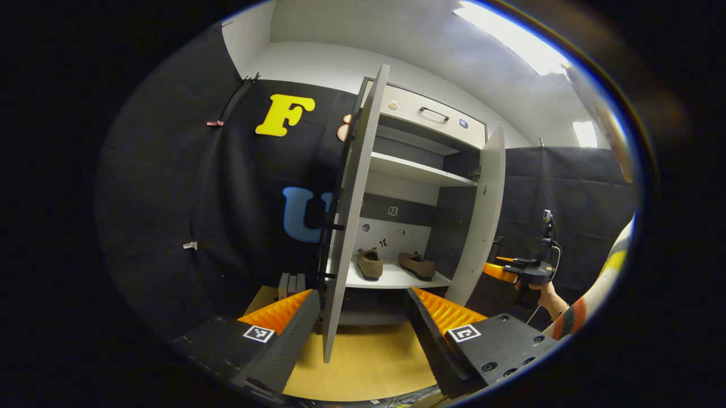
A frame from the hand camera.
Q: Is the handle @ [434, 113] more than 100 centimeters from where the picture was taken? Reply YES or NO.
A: NO.
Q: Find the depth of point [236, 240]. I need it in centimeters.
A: 76.3 centimeters.
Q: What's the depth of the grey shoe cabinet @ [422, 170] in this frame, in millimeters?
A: 585 millimeters.
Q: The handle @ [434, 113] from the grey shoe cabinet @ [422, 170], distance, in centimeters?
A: 25.5 centimeters.
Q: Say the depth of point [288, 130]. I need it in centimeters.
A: 81.4 centimeters.
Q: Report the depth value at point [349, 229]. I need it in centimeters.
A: 24.9 centimeters.
